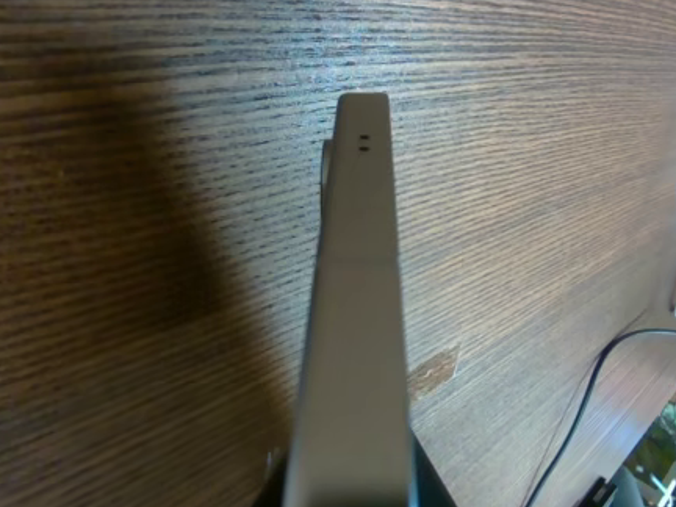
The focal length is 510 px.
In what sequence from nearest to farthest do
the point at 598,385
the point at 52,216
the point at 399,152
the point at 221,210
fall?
the point at 52,216
the point at 221,210
the point at 399,152
the point at 598,385

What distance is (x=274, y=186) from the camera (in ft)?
0.353

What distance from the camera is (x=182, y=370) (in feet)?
0.353

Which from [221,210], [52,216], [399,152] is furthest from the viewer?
[399,152]

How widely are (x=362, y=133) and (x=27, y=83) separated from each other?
50 mm

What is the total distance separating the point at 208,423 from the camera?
118 millimetres

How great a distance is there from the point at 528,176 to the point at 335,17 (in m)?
0.105

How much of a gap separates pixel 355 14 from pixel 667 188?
0.949ft

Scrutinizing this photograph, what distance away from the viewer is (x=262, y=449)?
0.439 feet

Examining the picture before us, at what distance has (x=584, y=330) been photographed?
295mm

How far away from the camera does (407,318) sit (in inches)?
6.24

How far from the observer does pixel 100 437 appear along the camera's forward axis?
0.100m

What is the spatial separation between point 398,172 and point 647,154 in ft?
0.654

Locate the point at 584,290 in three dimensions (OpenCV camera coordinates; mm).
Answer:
(134, 20, 268)

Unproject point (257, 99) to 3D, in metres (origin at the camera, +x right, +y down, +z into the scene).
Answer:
(-0.015, -0.029, 0.098)

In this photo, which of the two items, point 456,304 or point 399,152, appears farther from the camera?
point 456,304

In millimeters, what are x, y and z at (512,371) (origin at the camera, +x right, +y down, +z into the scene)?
(84, 57, 238)

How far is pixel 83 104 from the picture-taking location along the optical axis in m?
0.078

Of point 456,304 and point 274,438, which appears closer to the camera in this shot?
point 274,438

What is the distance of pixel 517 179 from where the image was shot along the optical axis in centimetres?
17.5

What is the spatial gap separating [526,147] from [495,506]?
233 millimetres

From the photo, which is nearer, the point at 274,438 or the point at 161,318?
the point at 161,318

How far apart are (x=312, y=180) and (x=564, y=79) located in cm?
11.2
